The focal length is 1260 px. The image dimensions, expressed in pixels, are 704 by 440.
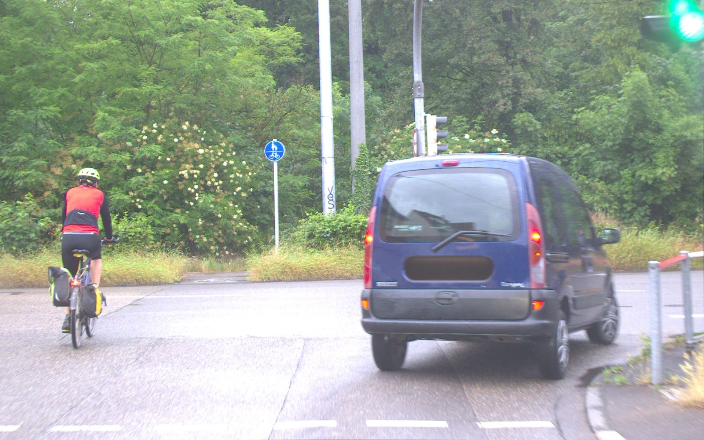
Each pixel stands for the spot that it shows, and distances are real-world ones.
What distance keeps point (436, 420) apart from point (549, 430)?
0.86 meters

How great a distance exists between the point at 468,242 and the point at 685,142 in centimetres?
2198

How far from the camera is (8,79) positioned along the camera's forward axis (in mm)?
30205

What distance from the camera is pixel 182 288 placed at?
20794 mm

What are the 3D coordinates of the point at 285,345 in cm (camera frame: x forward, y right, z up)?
(1279, -65, -131)

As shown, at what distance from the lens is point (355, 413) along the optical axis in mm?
8620

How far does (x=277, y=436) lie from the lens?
7.88 m

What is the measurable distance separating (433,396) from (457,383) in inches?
29.2

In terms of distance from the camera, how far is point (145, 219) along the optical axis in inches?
1016

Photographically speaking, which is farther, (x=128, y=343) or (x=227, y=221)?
(x=227, y=221)

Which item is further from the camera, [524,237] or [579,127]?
[579,127]

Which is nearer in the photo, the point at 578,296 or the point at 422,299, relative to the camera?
the point at 422,299

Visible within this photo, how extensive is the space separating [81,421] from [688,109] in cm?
2527

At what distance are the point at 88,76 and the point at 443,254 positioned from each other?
68.7ft

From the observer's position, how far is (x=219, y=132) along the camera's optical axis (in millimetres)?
31584

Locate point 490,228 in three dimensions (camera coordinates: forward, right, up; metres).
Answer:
(9.79, 1.09, -0.10)

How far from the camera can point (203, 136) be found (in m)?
31.0

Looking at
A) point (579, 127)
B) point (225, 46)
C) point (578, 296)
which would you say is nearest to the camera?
point (578, 296)

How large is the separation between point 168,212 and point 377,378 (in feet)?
66.5

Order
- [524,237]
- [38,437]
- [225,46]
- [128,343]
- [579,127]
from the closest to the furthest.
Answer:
1. [38,437]
2. [524,237]
3. [128,343]
4. [225,46]
5. [579,127]

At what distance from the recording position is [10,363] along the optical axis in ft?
37.6

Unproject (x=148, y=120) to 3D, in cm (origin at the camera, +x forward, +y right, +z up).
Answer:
(3296, -529, 249)

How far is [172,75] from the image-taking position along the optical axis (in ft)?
105
